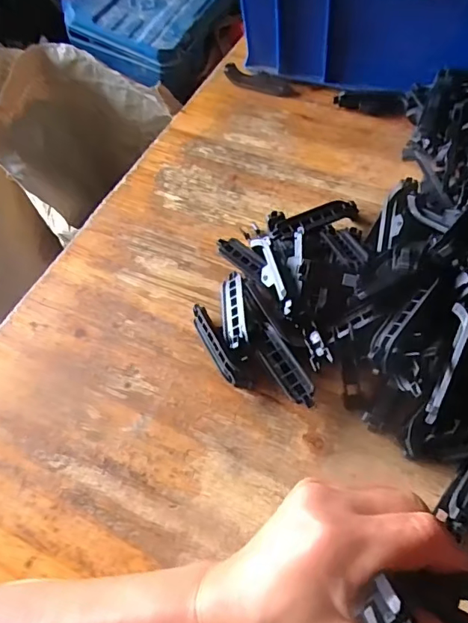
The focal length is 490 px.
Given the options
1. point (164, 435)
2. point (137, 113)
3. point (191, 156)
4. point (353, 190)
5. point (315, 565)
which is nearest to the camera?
point (315, 565)

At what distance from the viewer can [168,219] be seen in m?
0.43

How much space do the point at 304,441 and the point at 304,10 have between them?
0.38 m

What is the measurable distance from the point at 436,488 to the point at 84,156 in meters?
0.90

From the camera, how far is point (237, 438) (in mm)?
320

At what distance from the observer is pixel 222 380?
342mm

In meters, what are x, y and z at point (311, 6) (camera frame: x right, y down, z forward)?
(0.069, -0.273, 0.437)

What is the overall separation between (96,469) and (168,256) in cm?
17.7

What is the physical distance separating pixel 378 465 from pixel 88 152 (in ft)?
2.86

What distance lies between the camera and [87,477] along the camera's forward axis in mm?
317

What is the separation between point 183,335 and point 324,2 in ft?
1.05

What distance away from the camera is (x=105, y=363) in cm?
36.0

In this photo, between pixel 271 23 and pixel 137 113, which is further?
pixel 137 113

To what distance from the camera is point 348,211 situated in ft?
1.30

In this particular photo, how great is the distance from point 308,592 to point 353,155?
1.229ft

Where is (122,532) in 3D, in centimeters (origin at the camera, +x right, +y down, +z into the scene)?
(-6.8, 13.4, 29.6)

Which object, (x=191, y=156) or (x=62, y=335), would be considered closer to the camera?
(x=62, y=335)

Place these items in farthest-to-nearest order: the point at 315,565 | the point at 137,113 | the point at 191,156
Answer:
1. the point at 137,113
2. the point at 191,156
3. the point at 315,565

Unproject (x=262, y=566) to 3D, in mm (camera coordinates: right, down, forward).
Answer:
(12, 105, 200)

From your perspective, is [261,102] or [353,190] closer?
[353,190]

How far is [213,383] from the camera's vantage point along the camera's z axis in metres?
0.34

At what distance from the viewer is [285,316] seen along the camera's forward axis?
0.35 meters

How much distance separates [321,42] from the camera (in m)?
0.47
